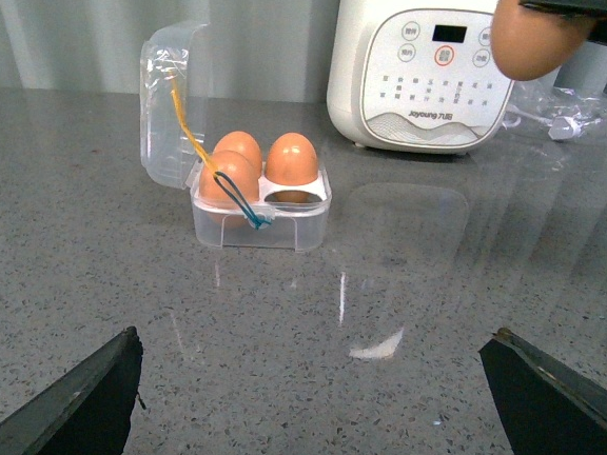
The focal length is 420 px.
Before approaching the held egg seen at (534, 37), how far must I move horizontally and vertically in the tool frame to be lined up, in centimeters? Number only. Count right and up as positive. (+10.3, +6.1)
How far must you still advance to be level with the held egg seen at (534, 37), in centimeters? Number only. 12.5
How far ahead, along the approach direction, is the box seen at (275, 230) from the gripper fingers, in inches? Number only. 7.2
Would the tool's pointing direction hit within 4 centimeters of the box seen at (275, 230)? No.
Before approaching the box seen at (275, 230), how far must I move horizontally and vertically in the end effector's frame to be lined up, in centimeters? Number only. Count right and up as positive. (-0.8, -6.2)
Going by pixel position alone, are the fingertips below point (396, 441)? No.
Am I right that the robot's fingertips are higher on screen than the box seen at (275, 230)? No.
